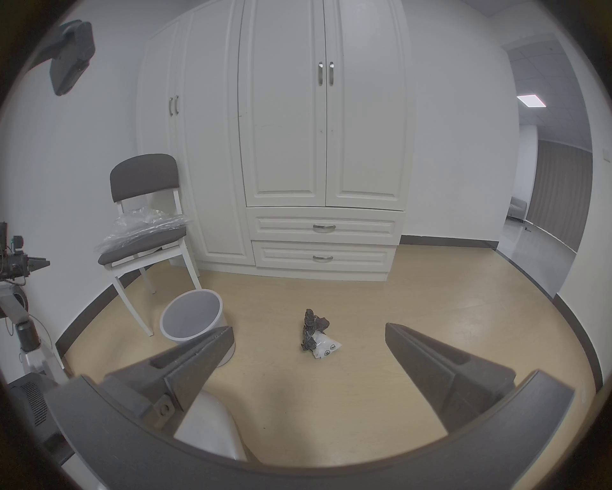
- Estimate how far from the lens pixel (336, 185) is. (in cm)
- 71.8 cm
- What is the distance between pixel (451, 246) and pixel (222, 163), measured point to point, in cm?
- 202.0 cm
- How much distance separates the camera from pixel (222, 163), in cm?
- 71.0 cm
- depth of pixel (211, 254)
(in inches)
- 38.3 in
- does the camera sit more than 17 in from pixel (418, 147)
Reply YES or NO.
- YES
